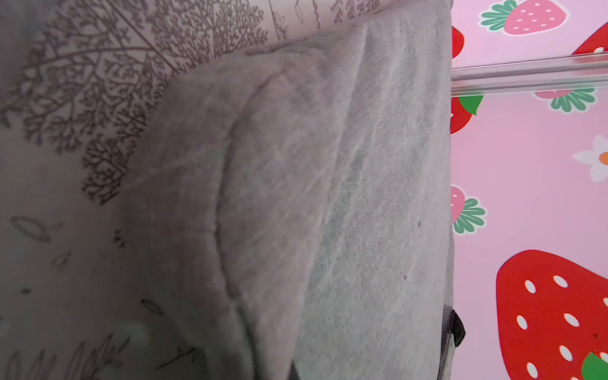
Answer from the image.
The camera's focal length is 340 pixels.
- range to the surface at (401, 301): 0.19 m
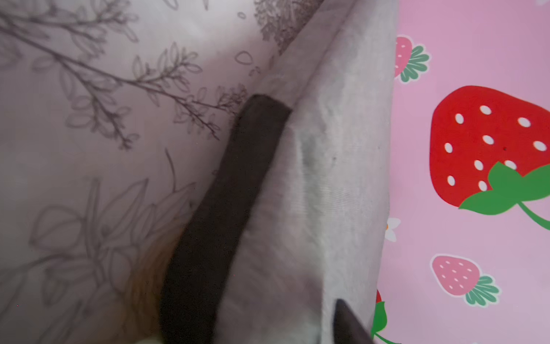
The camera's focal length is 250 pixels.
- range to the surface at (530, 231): 0.35 m
